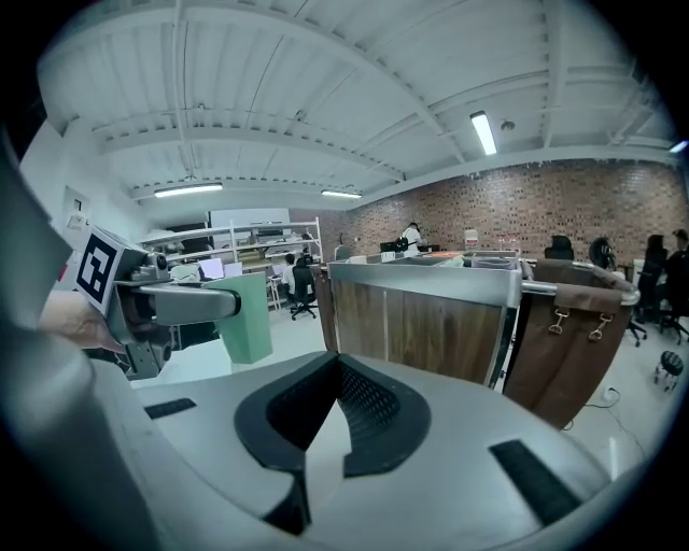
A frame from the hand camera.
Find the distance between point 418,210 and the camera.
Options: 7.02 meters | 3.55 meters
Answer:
3.55 meters
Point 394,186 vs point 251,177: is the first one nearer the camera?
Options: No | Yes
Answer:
No
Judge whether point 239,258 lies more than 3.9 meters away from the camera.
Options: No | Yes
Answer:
No
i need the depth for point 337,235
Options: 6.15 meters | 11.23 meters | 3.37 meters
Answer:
6.15 meters
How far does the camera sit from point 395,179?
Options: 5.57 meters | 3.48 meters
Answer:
3.48 meters
